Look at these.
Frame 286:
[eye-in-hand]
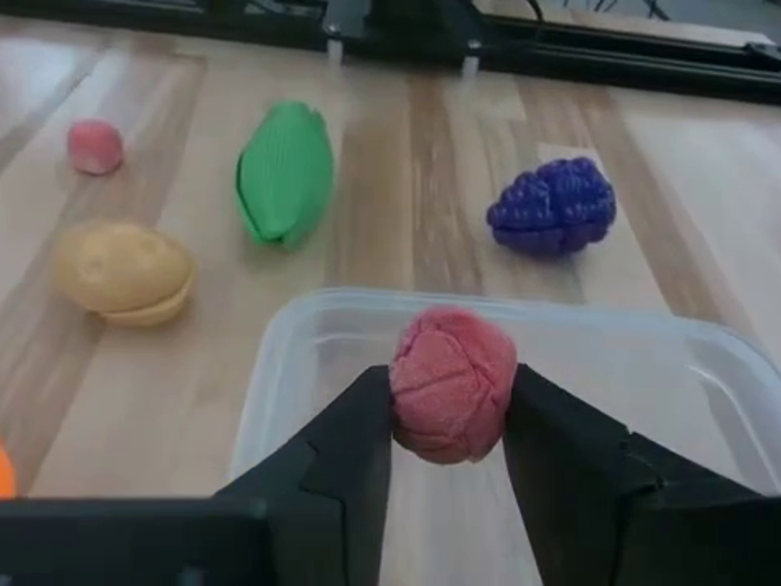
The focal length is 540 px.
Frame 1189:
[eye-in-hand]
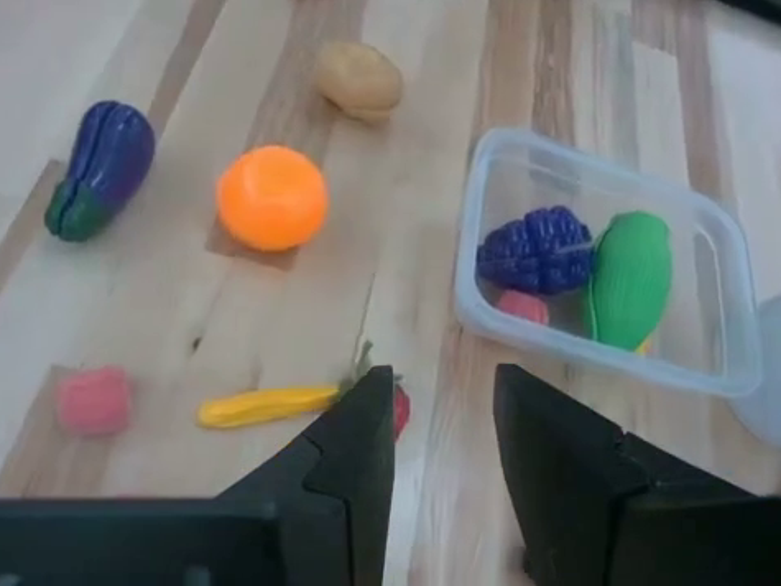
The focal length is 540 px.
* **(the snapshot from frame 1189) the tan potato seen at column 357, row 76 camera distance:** 12.2 inches
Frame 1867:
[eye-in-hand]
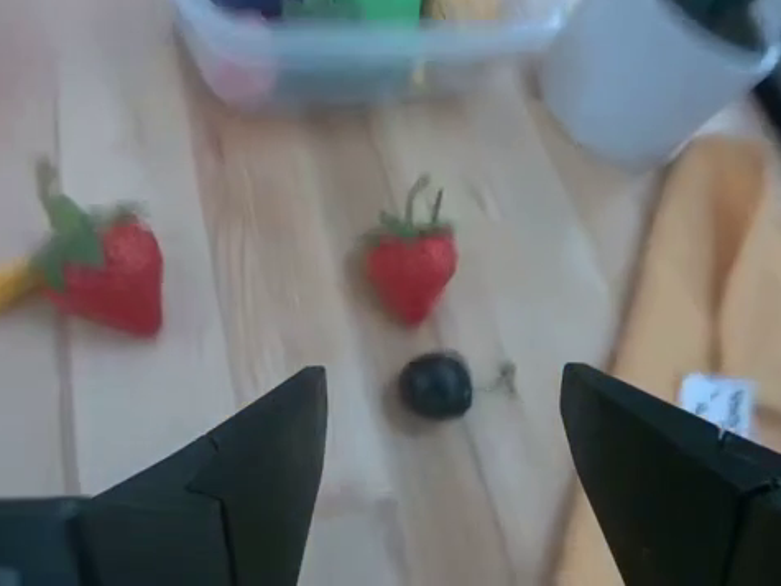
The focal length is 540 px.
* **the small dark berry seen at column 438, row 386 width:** 1.0 inches
